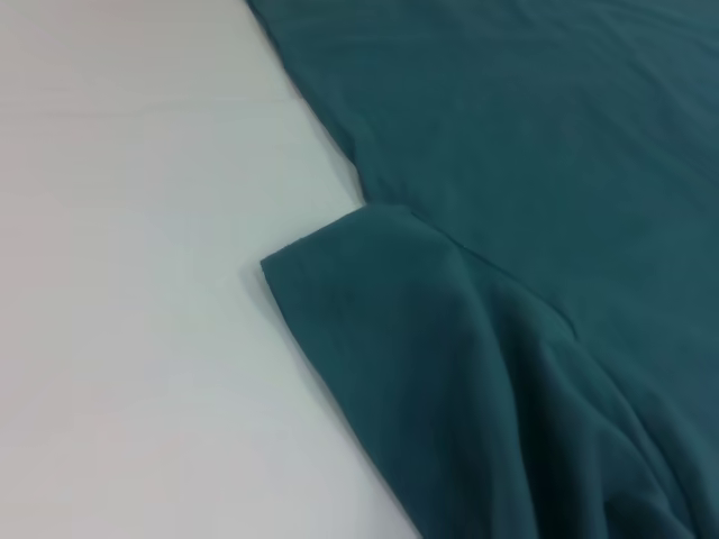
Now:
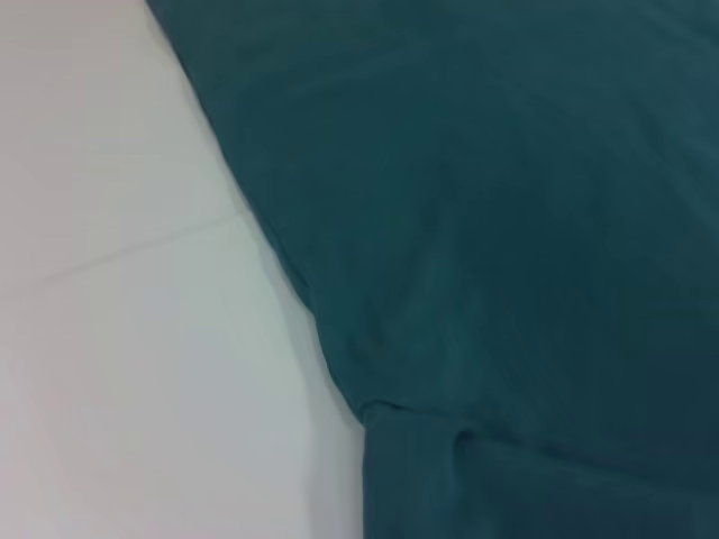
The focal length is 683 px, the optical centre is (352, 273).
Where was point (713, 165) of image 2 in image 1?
[633, 135]
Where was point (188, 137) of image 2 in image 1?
[253, 46]
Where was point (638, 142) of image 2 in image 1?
[583, 113]
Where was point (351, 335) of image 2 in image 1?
[381, 174]
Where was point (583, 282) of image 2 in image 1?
[543, 178]
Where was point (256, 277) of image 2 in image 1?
[309, 135]
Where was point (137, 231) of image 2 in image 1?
[216, 92]
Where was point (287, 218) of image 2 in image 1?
[332, 105]
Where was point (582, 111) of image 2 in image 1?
[546, 90]
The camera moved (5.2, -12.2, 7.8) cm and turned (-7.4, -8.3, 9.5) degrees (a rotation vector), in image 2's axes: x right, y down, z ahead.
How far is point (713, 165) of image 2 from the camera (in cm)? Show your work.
Match in image 1: (633, 135)
Lens distortion: small
With the camera's turn undone = (633, 135) rotated by (7.4, 8.3, -9.5) degrees = (733, -33)
Parallax in y = -33 - 165 = -198 px
Pixels from centre = -33 - 273 = -306 px
Depth = (focal length * move down - pixels from centre * move ahead) / parallax = (683 * (-12.2) - (-306) * 7.8) / (-198) = (-8332.6 - (-2386.8)) / (-198) = -5945.8 / (-198) = 30.0 cm
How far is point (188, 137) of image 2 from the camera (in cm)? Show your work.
Match in image 1: (253, 46)
Lens distortion: small
With the camera's turn undone = (253, 46) rotated by (7.4, 8.3, -9.5) degrees = (305, -40)
Parallax in y = -40 - 137 = -177 px
Pixels from centre = -40 - 273 = -313 px
Depth = (focal length * move down - pixels from centre * move ahead) / parallax = (683 * (-12.2) - (-313) * 7.8) / (-177) = (-8332.6 - (-2441.4)) / (-177) = -5891.2 / (-177) = 33.3 cm
